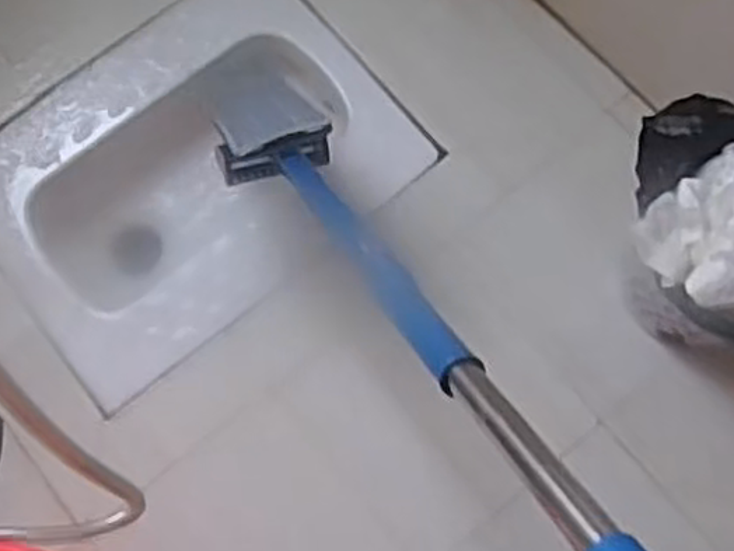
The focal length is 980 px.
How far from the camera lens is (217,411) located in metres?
1.23

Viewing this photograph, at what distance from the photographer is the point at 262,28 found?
138.1 cm

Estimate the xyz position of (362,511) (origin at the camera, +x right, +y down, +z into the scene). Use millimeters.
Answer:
(-10, 289, 1226)

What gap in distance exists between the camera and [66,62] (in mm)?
1309

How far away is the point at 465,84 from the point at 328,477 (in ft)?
1.82

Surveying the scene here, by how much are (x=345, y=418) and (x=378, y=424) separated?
0.04 m

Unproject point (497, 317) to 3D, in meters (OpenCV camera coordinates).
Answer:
(0.166, 0.053, 1.307)

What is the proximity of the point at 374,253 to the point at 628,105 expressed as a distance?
66.0 cm

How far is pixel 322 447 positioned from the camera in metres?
1.24

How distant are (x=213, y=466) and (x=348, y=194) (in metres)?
0.41

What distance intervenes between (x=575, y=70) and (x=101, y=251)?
27.01 inches

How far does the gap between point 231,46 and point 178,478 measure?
60.4 centimetres

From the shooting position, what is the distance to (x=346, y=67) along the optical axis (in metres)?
1.37

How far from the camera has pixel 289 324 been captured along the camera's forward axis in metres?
1.25

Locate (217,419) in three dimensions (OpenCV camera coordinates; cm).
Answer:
(-19.1, 18.2, 123.0)

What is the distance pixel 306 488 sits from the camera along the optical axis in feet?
4.03

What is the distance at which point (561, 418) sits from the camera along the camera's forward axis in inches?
50.90

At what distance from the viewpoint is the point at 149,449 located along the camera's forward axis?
1213 mm
